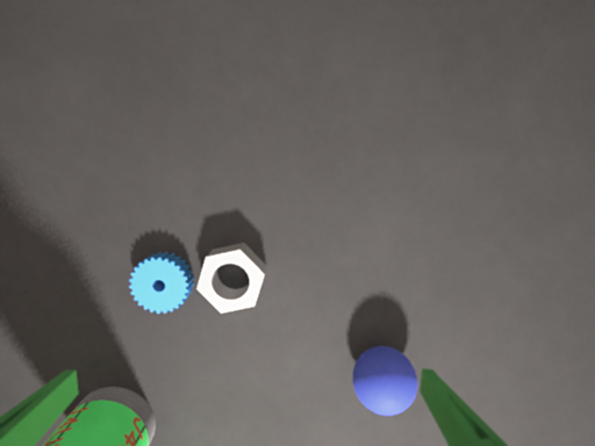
Please find the distance between the ball and the gripper's fingertips. [cm] A rough figure will do. Answer in a sentence.
Measured from the fingertips, the ball is 14 cm away.
Aligning with the spot at (403, 182). Lateral correction? Vertical correction? [cm] A rough figure will do. Answer in a sentence.
The end effector points straight at the spot at (403, 182) after shifting 9 cm right and 5 cm up.
aim check on the nut, tolerance 2 cm
Reply YES or NO.
NO.
